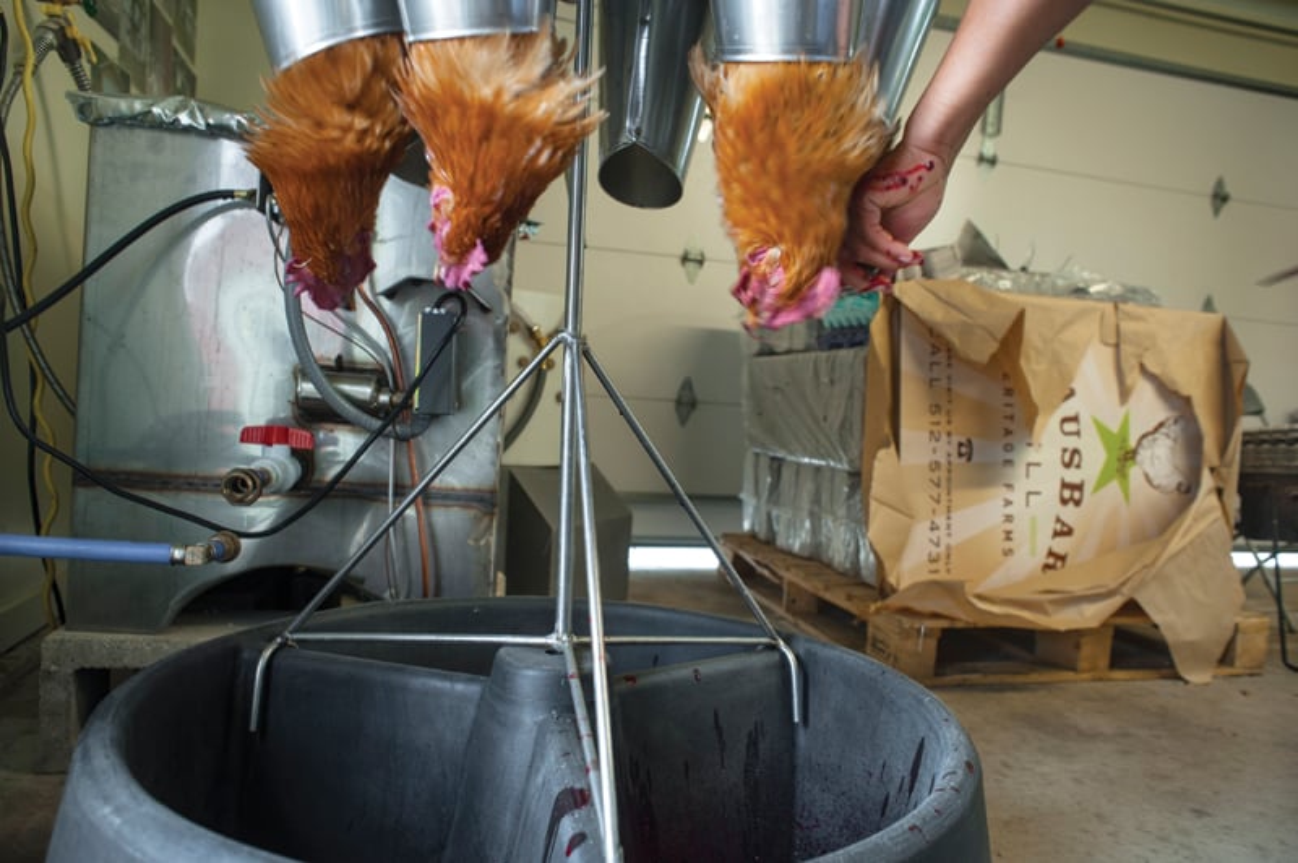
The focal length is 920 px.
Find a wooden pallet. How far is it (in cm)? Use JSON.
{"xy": [966, 641], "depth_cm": 220.2}
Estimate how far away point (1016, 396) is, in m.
1.918
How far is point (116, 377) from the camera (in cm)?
131.3
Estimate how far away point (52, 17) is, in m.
1.433
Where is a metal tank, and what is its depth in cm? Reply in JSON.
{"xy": [247, 375], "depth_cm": 133.3}
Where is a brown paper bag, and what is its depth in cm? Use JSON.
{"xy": [1053, 463], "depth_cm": 193.2}
